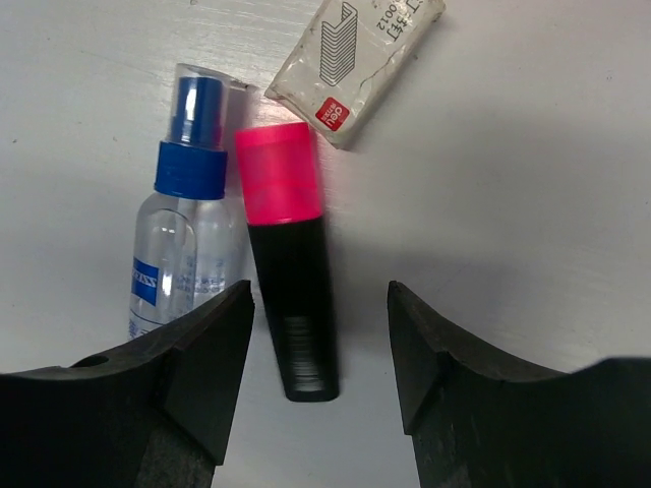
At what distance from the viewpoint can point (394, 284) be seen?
14.2 cm

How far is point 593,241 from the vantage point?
140 mm

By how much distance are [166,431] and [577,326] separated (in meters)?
0.142

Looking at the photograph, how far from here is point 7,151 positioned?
156mm

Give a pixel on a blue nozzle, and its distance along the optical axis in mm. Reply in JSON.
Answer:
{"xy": [183, 244], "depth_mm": 130}

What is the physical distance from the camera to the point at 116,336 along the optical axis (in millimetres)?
170

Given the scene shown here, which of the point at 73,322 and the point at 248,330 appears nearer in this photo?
the point at 248,330

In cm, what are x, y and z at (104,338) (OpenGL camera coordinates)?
(-10.0, -4.2, -17.1)

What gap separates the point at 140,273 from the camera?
131 millimetres

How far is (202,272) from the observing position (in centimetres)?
13.7

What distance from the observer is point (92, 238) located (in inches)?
6.33

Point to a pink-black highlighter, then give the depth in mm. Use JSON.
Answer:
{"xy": [289, 265], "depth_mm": 137}

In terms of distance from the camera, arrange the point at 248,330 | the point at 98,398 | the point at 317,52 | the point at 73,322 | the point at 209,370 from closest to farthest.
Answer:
1. the point at 98,398
2. the point at 209,370
3. the point at 317,52
4. the point at 248,330
5. the point at 73,322

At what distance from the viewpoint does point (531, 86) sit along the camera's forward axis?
0.429ft

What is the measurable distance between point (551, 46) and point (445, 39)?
3.4 centimetres

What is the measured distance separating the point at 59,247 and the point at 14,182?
0.031 m

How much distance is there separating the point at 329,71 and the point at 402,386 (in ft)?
0.318

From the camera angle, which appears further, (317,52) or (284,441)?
(284,441)

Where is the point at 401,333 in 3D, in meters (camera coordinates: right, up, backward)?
(0.020, -0.027, -0.117)
